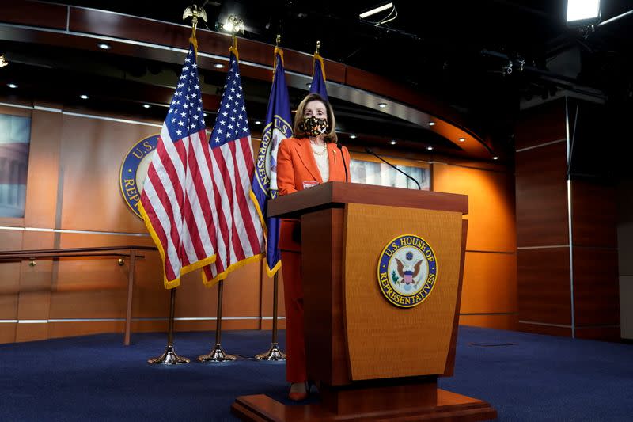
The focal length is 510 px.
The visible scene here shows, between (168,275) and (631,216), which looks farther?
(631,216)

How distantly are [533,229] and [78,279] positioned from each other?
18.8 feet

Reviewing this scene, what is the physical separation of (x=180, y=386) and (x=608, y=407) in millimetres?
2200

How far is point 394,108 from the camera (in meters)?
5.98

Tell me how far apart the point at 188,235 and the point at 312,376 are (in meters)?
2.16

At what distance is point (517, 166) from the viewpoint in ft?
23.4

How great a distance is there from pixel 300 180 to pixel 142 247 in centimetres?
296

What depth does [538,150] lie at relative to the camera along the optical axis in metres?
6.88

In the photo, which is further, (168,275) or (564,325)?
(564,325)

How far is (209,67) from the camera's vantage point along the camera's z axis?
486 centimetres

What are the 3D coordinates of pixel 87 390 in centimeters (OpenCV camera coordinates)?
(-122, 96, 269)

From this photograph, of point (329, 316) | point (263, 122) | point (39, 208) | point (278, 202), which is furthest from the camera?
point (263, 122)

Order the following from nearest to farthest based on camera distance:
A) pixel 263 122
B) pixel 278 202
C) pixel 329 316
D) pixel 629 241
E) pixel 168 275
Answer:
pixel 329 316 < pixel 278 202 < pixel 168 275 < pixel 263 122 < pixel 629 241

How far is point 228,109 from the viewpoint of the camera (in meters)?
4.22

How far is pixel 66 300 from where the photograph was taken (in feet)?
18.1

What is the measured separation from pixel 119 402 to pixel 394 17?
4258mm

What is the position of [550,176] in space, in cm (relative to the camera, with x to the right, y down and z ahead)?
(310, -45, 669)

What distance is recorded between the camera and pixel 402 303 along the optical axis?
1.89 metres

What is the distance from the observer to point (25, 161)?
5531 millimetres

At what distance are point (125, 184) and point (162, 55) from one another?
2007 millimetres

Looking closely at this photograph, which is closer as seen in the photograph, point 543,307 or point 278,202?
point 278,202

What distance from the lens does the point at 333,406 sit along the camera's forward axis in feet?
6.29

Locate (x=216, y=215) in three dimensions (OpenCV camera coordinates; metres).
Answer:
(-0.79, 0.04, 4.00)
